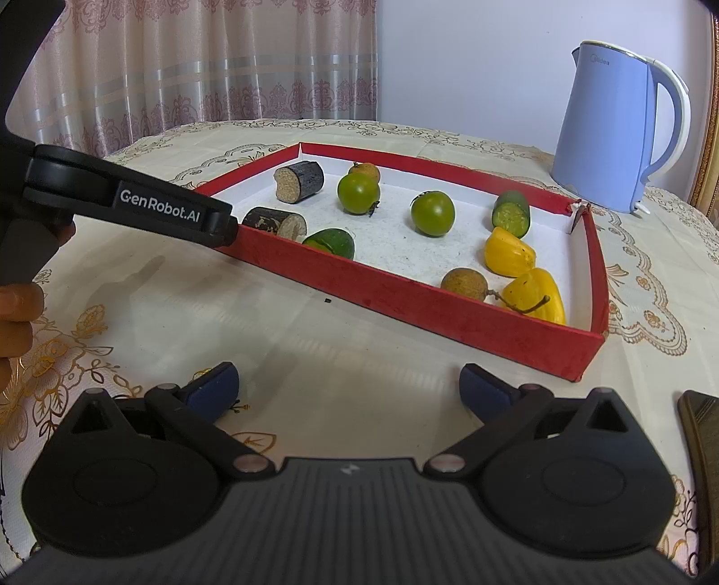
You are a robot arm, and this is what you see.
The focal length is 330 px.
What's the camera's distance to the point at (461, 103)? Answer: Roughly 1.024 m
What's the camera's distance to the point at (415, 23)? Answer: Roughly 0.952 m
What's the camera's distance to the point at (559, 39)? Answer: Roughly 0.651 m
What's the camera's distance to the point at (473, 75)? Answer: Roughly 0.932 m
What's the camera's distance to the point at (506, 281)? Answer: Roughly 0.212 m
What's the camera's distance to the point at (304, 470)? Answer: Roughly 0.055 m
